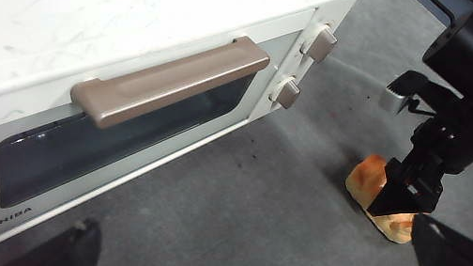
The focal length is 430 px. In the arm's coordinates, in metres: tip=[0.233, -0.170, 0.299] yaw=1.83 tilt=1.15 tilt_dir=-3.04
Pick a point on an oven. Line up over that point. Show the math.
Oven: at (120, 12)
Where the gripper would land: below the picture
Offset right in the picture ≈ -0.069 m
Offset up in the picture ≈ 0.161 m
Picture right, in the arm's axes = (cos(yaw), sin(yaw)) = (cos(1.83), sin(1.83)) = (-0.256, 0.967)
Picture up, in the arm's axes = (-sin(yaw), cos(yaw)) = (-0.967, -0.256)
Move = offset right × picture right + offset up × picture up = -0.069 × (-0.256, 0.967) + 0.161 × (-0.967, -0.256) = (-0.138, -0.108) m
Target = tip + move = (0.233, -0.170) + (-0.138, -0.108) = (0.095, -0.278) m
Distance to move = √((-0.138)² + (-0.108)²) = 0.175 m
Lined up already (within 0.02 m)? 0.175 ≥ 0.02, so no
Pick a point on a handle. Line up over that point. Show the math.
Handle: at (171, 81)
Where the gripper would land: below the picture
Offset right in the picture ≈ -0.031 m
Offset up in the picture ≈ 0.132 m
Picture right, in the arm's axes = (cos(yaw), sin(yaw)) = (cos(1.83), sin(1.83)) = (-0.256, 0.967)
Picture up, in the arm's axes = (-sin(yaw), cos(yaw)) = (-0.967, -0.256)
Move = offset right × picture right + offset up × picture up = -0.031 × (-0.256, 0.967) + 0.132 × (-0.967, -0.256) = (-0.120, -0.064) m
Target = tip + move = (0.233, -0.170) + (-0.120, -0.064) = (0.113, -0.234) m
Distance to move = √((-0.120)² + (-0.064)²) = 0.136 m
Lined up already (within 0.02 m)? 0.136 ≥ 0.02, so no
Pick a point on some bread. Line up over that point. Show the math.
Bread: at (365, 179)
Where the gripper would land: below the picture
Offset right in the picture ≈ 0.214 m
Offset up in the picture ≈ 0.234 m
Picture right, in the arm's axes = (cos(yaw), sin(yaw)) = (cos(1.83), sin(1.83)) = (-0.256, 0.967)
Picture up, in the arm's axes = (-sin(yaw), cos(yaw)) = (-0.967, -0.256)
Move = offset right × picture right + offset up × picture up = 0.214 × (-0.256, 0.967) + 0.234 × (-0.967, -0.256) = (-0.281, 0.147) m
Target = tip + move = (0.233, -0.170) + (-0.281, 0.147) = (-0.048, -0.023) m
Distance to move = √((-0.281)² + 0.147²) = 0.317 m
Lined up already (within 0.02 m)? 0.317 ≥ 0.02, so no
